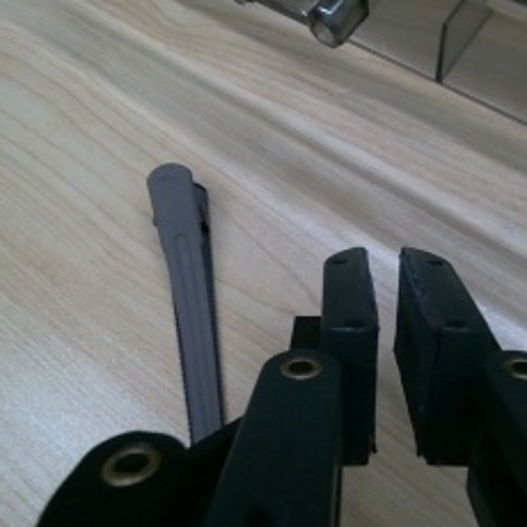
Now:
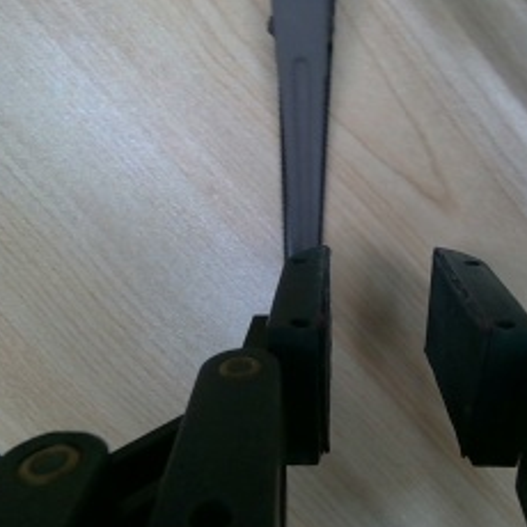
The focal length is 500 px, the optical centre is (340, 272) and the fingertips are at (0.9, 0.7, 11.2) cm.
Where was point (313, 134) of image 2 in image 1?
[199, 291]
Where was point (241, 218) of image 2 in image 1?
[142, 383]
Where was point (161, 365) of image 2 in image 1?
out of view
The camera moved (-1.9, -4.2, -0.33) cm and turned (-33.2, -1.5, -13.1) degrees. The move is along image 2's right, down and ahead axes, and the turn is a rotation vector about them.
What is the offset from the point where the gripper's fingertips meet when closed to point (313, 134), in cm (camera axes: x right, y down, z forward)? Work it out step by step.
Match in image 1: (199, 291)
Lens distortion: small
With the camera's turn undone = (199, 291) rotated by (33.2, 1.5, 13.1) degrees = (225, -65)
Parallax in y = -65 − 134 = -199 px
Pixels from centre = -65 − 272 = -337 px
Depth = (focal length × move down − pixels from centre × move ahead) ÷ parallax = (500 × (-4.2) − (-337) × (-0.33)) ÷ (-199) = (-2100 − 111.21) ÷ (-199) = -2211.21 ÷ (-199) = 11.1 cm
Right of the camera = (x − centre x) × depth ÷ focal length = (313 − 340) × 11.1 ÷ 500 = -0.6 cm
Down from the camera = (y − centre y) × depth ÷ focal length = (134 − 272) × 11.1 ÷ 500 = -3.1 cm
From the fingertips = (right, down, depth) − fingertips = (-0.6, -3.1, 11.1) − (0.9, 0.7, 11.2) = (-1.5, -3.8, -0.1) cm
Between the fingers? no
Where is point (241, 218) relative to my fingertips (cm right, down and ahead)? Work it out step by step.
Match in image 1: (142, 383)
Lens distortion: small
With the camera's turn undone = (142, 383) rotated by (33.2, 1.5, 13.1) degrees = (158, 35)
Parallax in y = 35 − 218 = -183 px
Pixels from centre = 35 − 272 = -237 px
Depth = (focal length × move down − pixels from centre × move ahead) ÷ parallax = (500 × (-4.2) − (-237) × (-0.33)) ÷ (-183) = (-2100 − 78.21) ÷ (-183) = -2178.21 ÷ (-183) = 11.9 cm
Right of the camera = (x − centre x) × depth ÷ focal length = (241 − 340) × 11.9 ÷ 500 = -2.4 cm
Down from the camera = (y − centre y) × depth ÷ focal length = (218 − 272) × 11.9 ÷ 500 = -1.3 cm
From the fingertips = (right, down, depth) − fingertips = (-2.4, -1.3, 11.9) − (0.9, 0.7, 11.2) = (-3.3, -2.0, 0.7) cm
Between the fingers? maybe
